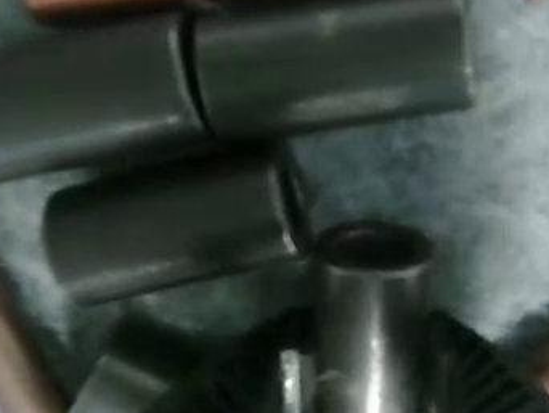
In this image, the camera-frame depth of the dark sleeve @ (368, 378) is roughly 0.10 m.
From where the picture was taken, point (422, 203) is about 0.11 m away.
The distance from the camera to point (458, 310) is 0.11 m.
